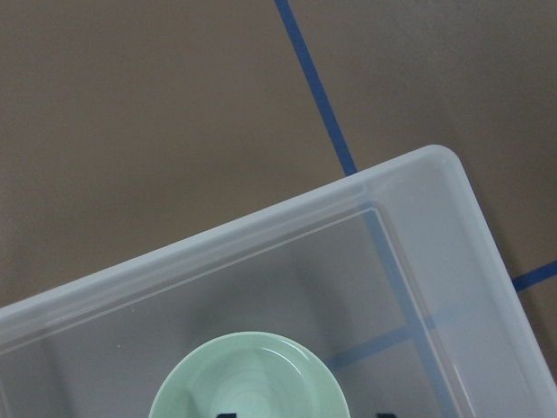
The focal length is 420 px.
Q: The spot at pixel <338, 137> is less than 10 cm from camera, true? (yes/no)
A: No
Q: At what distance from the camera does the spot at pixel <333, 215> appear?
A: 30.9 cm
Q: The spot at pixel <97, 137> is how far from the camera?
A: 30.8 cm
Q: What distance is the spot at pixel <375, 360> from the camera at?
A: 29.8 cm
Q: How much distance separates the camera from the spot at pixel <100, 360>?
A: 28.5 cm
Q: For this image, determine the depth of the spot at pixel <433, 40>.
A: 33.8 cm
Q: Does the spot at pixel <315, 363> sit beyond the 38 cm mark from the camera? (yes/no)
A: No
